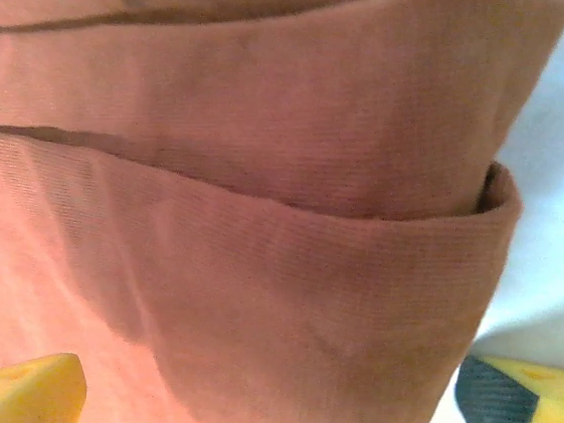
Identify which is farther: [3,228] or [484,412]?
[3,228]

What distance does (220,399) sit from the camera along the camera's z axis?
0.10 m

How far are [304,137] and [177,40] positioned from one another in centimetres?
3.5

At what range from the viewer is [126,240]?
3.92 inches

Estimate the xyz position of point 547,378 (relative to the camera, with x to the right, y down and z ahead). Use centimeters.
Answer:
(5.1, 3.2, 7.5)

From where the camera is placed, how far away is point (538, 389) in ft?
0.23

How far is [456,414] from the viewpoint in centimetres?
9.7

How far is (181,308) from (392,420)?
0.177 feet

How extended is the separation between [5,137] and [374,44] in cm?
9.9

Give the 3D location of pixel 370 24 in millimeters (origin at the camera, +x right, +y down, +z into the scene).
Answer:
(14, -30, 65)

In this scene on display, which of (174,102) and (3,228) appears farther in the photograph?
(3,228)

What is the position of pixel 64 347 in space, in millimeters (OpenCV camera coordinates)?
(-78, 49, 138)

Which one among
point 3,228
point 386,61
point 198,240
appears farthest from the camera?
point 3,228

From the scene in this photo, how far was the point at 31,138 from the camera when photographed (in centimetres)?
10.4

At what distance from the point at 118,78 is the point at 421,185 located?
0.227 ft

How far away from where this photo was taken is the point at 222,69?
0.08 metres

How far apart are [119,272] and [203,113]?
0.05 metres

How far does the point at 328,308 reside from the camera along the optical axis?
0.07 m

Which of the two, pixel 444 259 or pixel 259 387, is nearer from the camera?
pixel 444 259

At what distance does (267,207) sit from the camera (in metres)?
0.08

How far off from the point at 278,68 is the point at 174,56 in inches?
0.95

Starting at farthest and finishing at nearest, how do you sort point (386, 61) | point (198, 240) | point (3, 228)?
point (3, 228) > point (198, 240) > point (386, 61)

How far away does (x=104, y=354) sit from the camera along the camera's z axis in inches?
5.03
